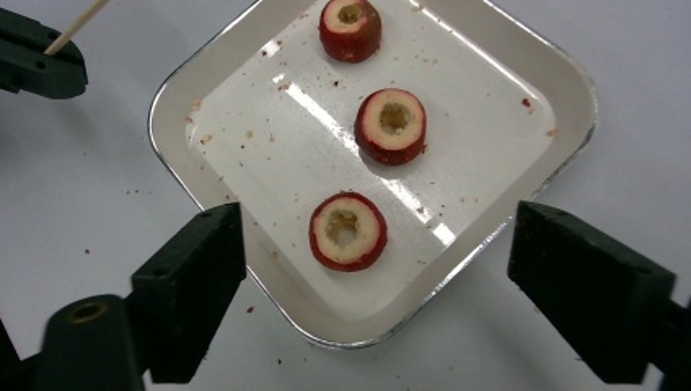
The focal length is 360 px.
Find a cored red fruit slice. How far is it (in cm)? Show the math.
Location: (349, 240)
Opposite edges: (348, 193), (348, 271)
Span in the image = 271 − 193 = 78 px
True span ≈ 2.9 cm
Depth = focal length × true span ÷ span in the image = 360 × 2.9 ÷ 78 = 13.4 cm
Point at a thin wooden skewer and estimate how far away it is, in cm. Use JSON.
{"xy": [61, 39], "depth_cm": 13.5}
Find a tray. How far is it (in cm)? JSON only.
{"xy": [255, 105], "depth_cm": 17.4}
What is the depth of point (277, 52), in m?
0.180
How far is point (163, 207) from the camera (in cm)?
17.0
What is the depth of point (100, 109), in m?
0.191
